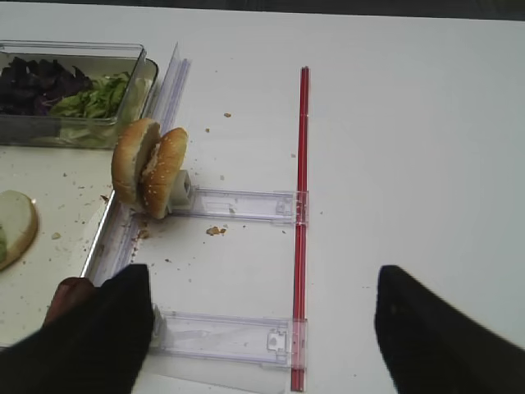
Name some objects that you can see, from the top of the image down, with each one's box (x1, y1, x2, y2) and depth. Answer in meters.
clear plastic container: [0, 41, 158, 149], 0.500 m
clear plastic rail: [152, 44, 190, 135], 0.498 m
purple leafy vegetable: [0, 57, 93, 116], 0.486 m
red strip: [291, 67, 309, 392], 0.345 m
green lettuce: [49, 72, 130, 119], 0.464 m
green lettuce: [33, 78, 152, 149], 0.444 m
bread bun: [112, 118, 161, 211], 0.338 m
bread bun: [142, 128, 188, 219], 0.340 m
clear plastic rail: [171, 187, 308, 225], 0.409 m
bread bun: [0, 190, 38, 270], 0.387 m
green lettuce: [0, 224, 7, 263], 0.365 m
clear plastic rail: [150, 309, 307, 369], 0.330 m

